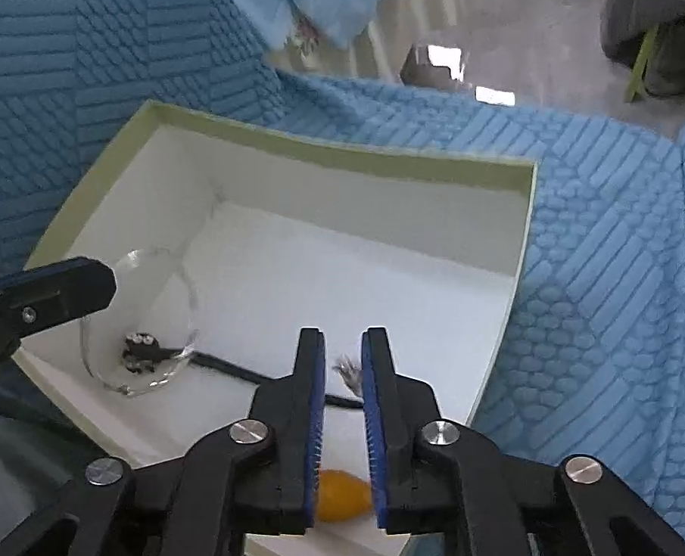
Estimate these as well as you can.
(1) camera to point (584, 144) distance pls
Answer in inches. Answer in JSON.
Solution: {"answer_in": 11.6}
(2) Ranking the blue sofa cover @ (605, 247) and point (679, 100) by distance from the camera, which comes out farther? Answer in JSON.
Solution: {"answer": "point (679, 100)"}
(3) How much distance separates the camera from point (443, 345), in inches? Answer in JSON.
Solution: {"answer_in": 10.2}
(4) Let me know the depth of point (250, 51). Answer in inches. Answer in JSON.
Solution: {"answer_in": 14.0}
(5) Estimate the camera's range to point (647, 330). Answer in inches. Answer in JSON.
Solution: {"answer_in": 9.0}
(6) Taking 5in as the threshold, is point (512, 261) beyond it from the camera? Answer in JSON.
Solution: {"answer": true}
